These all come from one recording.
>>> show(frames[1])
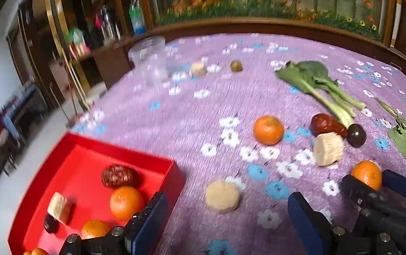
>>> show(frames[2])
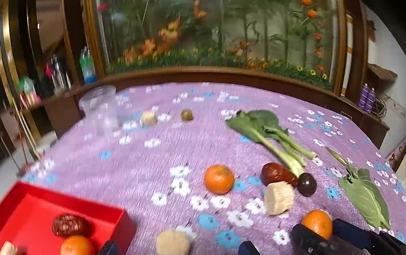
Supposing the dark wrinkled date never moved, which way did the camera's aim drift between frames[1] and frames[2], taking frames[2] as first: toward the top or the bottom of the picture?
the bottom

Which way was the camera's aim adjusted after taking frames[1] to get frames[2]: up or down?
up

